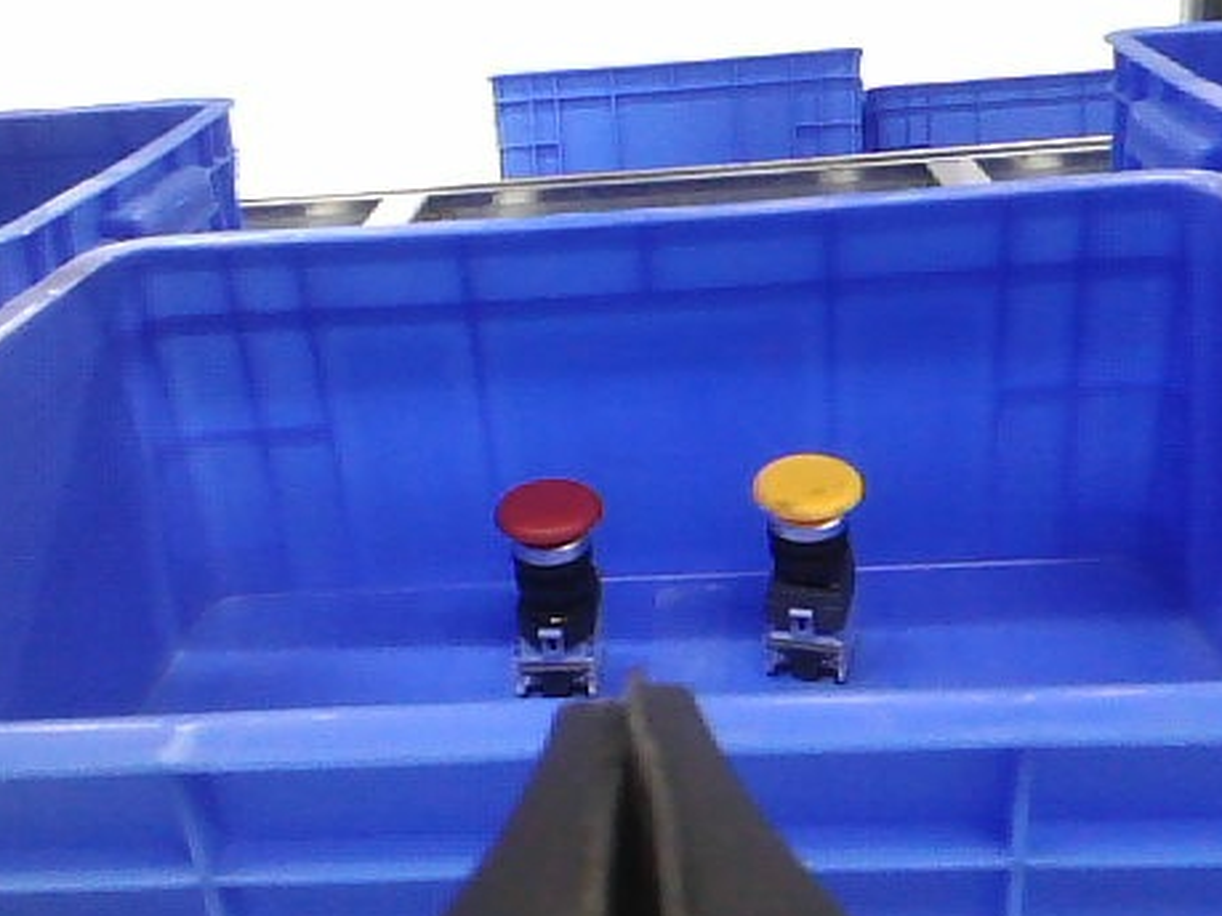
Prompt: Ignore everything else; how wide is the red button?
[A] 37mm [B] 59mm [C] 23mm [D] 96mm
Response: [A]

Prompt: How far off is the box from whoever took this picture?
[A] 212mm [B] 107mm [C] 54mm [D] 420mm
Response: [A]

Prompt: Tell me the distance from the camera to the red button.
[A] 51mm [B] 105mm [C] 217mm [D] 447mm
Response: [D]

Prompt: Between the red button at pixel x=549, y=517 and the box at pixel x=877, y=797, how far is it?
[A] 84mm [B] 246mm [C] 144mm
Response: [B]

